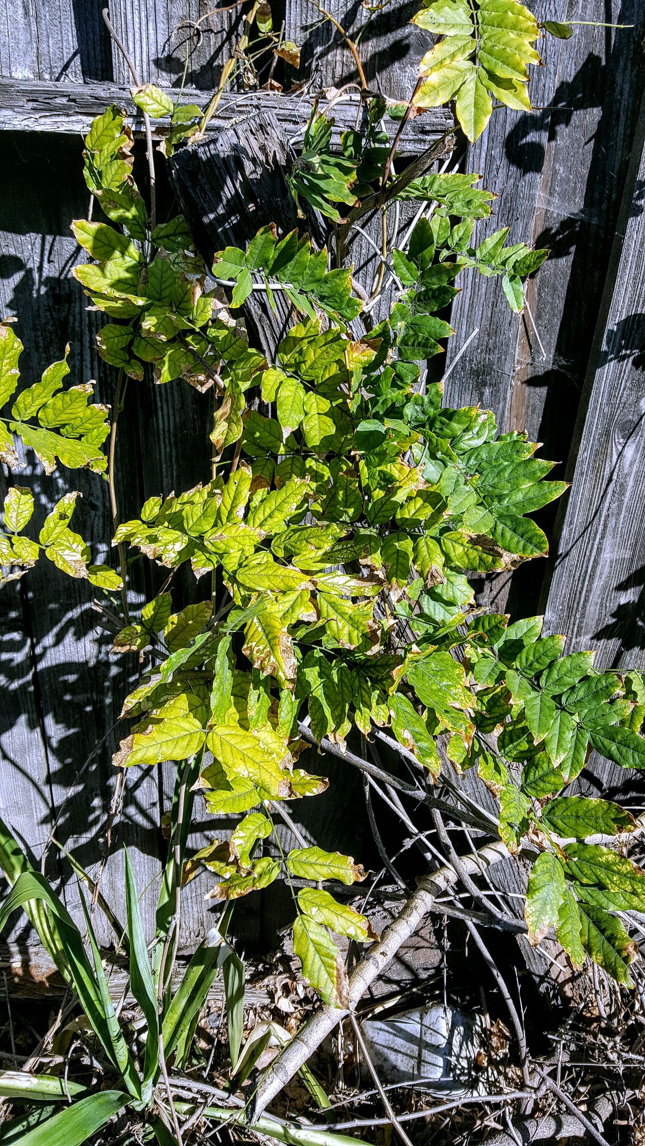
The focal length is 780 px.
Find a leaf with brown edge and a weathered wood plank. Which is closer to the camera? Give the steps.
Leaf with brown edge: at (160, 743), depth ~ 80.8 cm
Weathered wood plank: at (240, 204), depth ~ 91.3 cm
Compare the depths: 80.8 < 91.3
Answer: leaf with brown edge
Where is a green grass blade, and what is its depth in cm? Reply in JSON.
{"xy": [141, 978], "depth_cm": 97.4}
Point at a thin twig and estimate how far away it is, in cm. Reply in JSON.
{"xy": [112, 493], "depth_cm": 102.5}
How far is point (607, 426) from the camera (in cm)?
116.3
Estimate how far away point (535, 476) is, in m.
0.806
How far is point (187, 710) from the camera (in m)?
0.838
